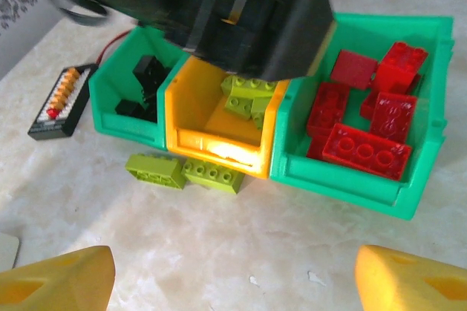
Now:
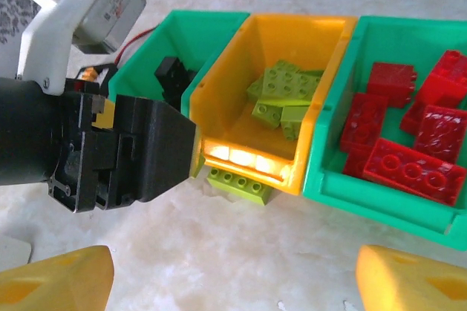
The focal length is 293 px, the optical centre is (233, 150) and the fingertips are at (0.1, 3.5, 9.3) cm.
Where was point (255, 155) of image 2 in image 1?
[225, 144]
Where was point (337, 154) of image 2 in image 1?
[304, 140]
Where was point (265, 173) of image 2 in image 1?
[236, 160]
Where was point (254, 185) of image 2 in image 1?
[224, 176]
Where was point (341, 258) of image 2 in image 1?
[306, 235]
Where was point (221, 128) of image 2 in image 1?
[197, 121]
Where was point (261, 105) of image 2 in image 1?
[233, 97]
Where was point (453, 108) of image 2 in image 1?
[402, 94]
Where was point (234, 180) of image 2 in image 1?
[206, 172]
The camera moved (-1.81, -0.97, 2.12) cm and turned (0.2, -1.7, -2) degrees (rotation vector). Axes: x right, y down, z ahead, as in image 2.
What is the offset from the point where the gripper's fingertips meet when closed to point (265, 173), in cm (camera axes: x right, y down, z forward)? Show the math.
In image 1: (236, 160)
Lens distortion: small
Without the rotation = (236, 160) rotated by (-0.2, 1.7, 2) degrees = (244, 161)
Parallax in x = 244 − 265 = -21 px
Pixels from centre = 244 − 233 = 11 px
Depth = (focal length × move right − pixels from centre × move ahead) ÷ parallax = (293 × (-1.81) − 11 × 2.12) ÷ (-21) = (-530.33 − 23.32) ÷ (-21) = -553.65 ÷ (-21) = 26.4 cm
Right of the camera = (x − centre x) × depth ÷ focal length = (265 − 233) × 26.4 ÷ 293 = 2.9 cm
Down from the camera = (y − centre y) × depth ÷ focal length = (173 − 150) × 26.4 ÷ 293 = 2.1 cm
From the fingertips = (right, down, depth) − fingertips = (2.9, 2.1, 26.4) − (0.1, 3.5, 9.3) = (2.8, -1.4, 17.1) cm
Would closing now pinch that exact spot? no
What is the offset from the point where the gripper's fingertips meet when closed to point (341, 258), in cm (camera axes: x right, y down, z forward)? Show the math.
In image 1: (306, 235)
Lens distortion: small
Without the rotation = (306, 235) rotated by (-0.2, 1.7, 2) degrees = (312, 239)
Parallax in x = 312 − 341 = -29 px
Pixels from centre = 312 − 233 = 79 px
Depth = (focal length × move right − pixels from centre × move ahead) ÷ parallax = (293 × (-1.81) − 79 × 2.12) ÷ (-29) = (-530.33 − 167.48) ÷ (-29) = -697.81 ÷ (-29) = 24.1 cm
Right of the camera ≈ 8.9 cm
Down from the camera ≈ 9.0 cm
From the fingertips = (right, down, depth) − fingertips = (8.9, 9.0, 24.1) − (0.1, 3.5, 9.3) = (8.8, 5.5, 14.8) cm
Would closing now pinch that exact spot? no
